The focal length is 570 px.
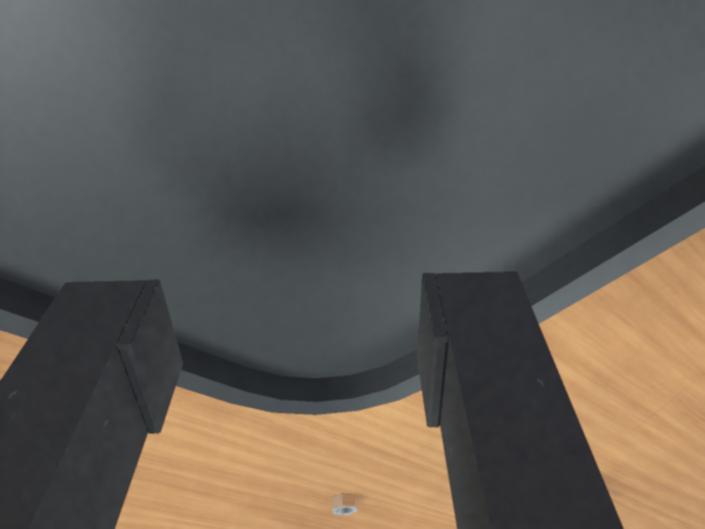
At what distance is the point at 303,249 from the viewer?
117 mm

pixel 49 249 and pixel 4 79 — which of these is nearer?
pixel 4 79

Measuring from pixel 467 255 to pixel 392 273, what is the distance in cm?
1.7

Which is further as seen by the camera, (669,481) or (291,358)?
(669,481)

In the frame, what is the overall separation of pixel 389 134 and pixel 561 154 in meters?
0.033

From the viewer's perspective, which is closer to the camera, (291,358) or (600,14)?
(600,14)

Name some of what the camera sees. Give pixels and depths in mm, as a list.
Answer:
- nut [344,504]: 225 mm

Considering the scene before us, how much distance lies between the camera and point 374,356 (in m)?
0.149

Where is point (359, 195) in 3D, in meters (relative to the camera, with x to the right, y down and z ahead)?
(0.001, -0.013, 0.107)

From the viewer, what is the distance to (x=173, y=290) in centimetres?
12.4

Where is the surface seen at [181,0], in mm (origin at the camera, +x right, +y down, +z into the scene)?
(-24, -37, 78)

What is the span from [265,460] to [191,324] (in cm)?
8.7

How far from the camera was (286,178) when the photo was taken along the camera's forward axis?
103 mm

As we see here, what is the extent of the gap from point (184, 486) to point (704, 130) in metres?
0.198

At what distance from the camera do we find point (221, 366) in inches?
5.62

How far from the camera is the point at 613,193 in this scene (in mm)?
112

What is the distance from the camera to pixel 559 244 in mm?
122

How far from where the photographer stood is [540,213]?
0.114 m
